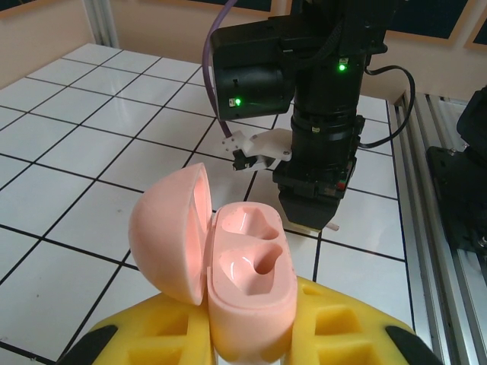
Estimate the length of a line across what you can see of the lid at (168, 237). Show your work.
True size: about 2.9 cm
Edge pixels: (163, 292), (174, 172)
Apparent size = sqrt((174 - 163)^2 + (292 - 172)^2) = 121 px
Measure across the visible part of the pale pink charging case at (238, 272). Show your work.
True size: about 4.4 cm
Edge pixels: (154, 185), (291, 327)
Apparent size = sqrt((291 - 154)^2 + (327 - 185)^2) = 197 px
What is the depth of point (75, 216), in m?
0.357
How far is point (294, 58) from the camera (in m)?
0.223
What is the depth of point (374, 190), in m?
0.420
